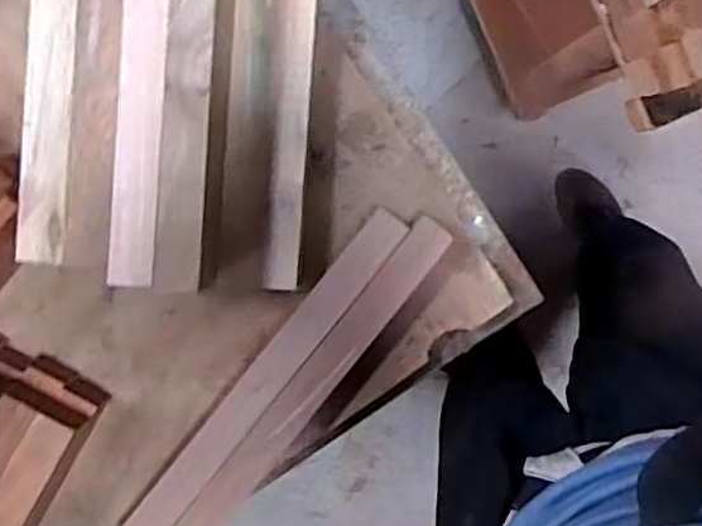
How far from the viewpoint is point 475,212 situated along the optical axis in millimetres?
598

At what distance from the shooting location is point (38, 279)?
607mm

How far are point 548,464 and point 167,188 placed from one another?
1.005 feet

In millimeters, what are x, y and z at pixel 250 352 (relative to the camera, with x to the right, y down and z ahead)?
(-75, 67, 608)

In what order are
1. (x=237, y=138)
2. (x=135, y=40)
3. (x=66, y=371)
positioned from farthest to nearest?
(x=66, y=371)
(x=237, y=138)
(x=135, y=40)

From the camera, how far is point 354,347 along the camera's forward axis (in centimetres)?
57.3

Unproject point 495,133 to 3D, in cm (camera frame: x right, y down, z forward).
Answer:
(26.5, -23.9, 127.5)

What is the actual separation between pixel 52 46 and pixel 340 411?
0.336 m

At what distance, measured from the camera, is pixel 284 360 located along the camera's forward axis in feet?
1.885

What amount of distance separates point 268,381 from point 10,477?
0.187 m

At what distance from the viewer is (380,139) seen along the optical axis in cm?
57.9

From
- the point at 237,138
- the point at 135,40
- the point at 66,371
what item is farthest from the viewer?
the point at 66,371

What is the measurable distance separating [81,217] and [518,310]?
34.0 cm

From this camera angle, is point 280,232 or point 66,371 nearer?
point 280,232

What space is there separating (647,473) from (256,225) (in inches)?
13.60

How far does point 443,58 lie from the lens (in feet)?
4.076

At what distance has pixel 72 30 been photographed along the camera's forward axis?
19.34 inches

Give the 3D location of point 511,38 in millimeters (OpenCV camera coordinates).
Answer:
(258, -359, 1098)

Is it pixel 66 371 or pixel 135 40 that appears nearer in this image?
pixel 135 40

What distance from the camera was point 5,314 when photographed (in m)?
0.616

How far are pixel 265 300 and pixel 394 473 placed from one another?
2.767 feet

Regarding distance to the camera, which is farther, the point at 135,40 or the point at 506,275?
the point at 506,275

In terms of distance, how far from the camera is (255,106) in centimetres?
55.7
